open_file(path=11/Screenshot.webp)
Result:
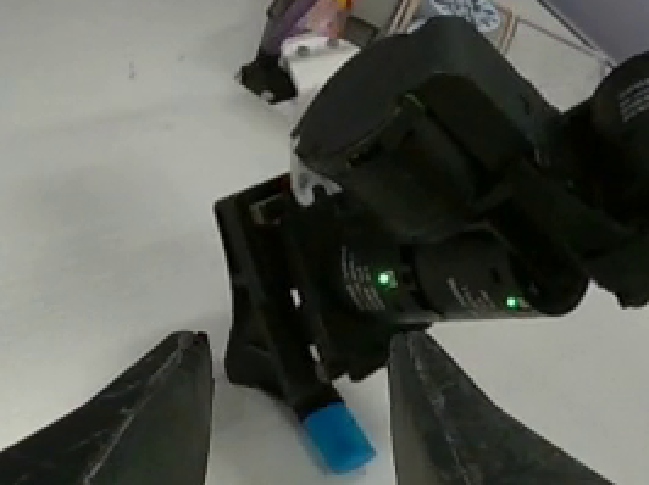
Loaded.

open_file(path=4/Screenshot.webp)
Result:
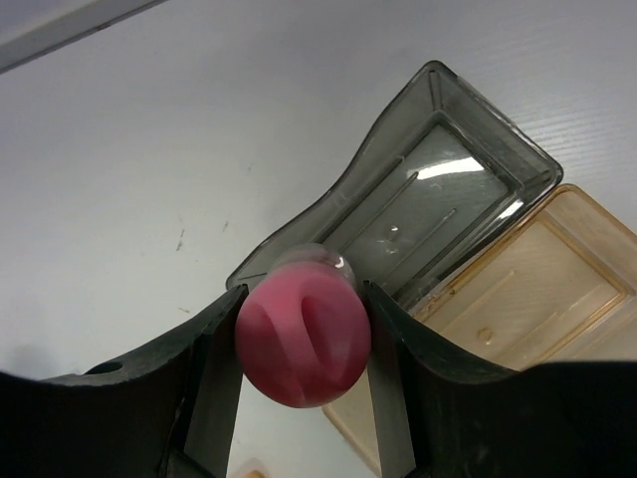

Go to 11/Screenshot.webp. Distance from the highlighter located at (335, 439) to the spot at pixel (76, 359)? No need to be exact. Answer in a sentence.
Between the spot at pixel (76, 359) and the highlighter located at (335, 439), the distance is 134 millimeters.
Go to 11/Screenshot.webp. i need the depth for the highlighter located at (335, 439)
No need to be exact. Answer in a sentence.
Relative to the camera, the highlighter located at (335, 439) sits at a depth of 463 millimeters.
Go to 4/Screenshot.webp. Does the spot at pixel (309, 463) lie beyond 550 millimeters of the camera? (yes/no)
no
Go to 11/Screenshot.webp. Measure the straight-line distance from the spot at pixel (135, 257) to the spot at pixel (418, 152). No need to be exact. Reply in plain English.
Straight-line distance, the spot at pixel (135, 257) to the spot at pixel (418, 152): 258 millimeters.
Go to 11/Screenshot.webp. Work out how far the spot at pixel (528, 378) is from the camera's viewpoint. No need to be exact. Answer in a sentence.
The spot at pixel (528, 378) is at a depth of 577 millimeters.
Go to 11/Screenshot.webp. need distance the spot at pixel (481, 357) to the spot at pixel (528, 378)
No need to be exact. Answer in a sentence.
The straight-line distance between the spot at pixel (481, 357) and the spot at pixel (528, 378) is 32 millimeters.
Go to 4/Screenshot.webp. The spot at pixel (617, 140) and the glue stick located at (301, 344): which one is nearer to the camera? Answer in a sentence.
Out of the spot at pixel (617, 140) and the glue stick located at (301, 344), closest to the camera is the glue stick located at (301, 344).
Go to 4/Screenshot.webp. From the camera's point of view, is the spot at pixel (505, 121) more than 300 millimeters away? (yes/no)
no
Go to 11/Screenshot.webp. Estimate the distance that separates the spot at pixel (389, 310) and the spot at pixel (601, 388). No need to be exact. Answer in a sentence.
The spot at pixel (389, 310) and the spot at pixel (601, 388) sit about 253 millimeters from each other.
